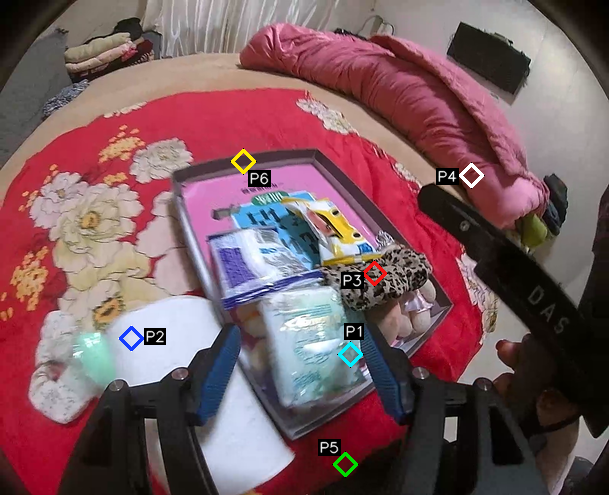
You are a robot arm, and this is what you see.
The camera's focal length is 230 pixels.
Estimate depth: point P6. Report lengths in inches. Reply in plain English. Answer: The distance from the camera to point P6 comes out to 11.5 in.
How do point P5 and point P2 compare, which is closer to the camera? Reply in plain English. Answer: Of the two, point P5 and point P2, the one nearest the camera is point P2.
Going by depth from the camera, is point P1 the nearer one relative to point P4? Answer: yes
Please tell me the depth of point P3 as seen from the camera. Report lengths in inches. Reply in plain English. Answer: The z-distance from the camera to point P3 is 7.5 in.
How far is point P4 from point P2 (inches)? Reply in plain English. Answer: From point P4 to point P2 it is 26.0 in.
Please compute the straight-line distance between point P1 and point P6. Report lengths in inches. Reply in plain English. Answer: Between point P1 and point P6, the distance is 10.8 in.
